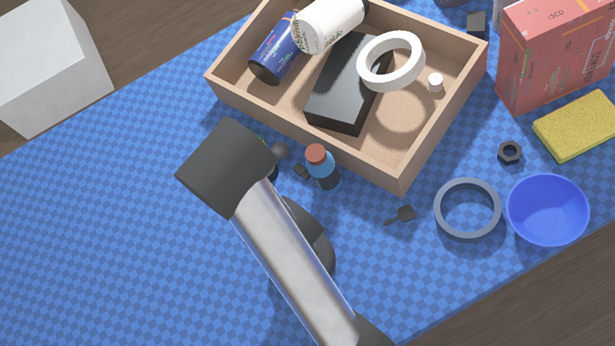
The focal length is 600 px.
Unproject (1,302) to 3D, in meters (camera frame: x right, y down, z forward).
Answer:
(-0.508, 0.215, 1.001)

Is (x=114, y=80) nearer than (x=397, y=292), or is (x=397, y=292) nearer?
(x=397, y=292)

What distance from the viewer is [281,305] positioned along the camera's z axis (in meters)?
0.894

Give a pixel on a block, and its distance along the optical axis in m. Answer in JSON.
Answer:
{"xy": [476, 24], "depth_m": 0.992}

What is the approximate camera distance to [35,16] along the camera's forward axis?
6.832ft

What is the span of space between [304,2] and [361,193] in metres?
0.404

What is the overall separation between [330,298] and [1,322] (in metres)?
0.616

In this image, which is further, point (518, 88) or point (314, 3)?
point (314, 3)

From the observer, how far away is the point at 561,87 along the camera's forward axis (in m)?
0.904

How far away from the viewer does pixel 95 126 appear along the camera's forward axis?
111.1 cm

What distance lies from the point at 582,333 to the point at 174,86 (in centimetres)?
113.2

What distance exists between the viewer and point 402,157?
946 mm

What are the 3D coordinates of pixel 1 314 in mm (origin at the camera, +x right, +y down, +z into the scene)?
(-504, 232, 992)

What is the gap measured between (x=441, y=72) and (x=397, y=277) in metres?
0.351

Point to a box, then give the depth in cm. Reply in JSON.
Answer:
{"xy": [552, 50], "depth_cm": 80.2}

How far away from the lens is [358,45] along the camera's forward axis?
0.998m

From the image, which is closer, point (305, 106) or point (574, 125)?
point (574, 125)

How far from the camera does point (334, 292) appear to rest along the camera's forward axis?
68.8cm

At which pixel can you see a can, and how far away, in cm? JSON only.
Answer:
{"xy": [276, 53], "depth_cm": 100.7}

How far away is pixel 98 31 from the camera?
7.449ft
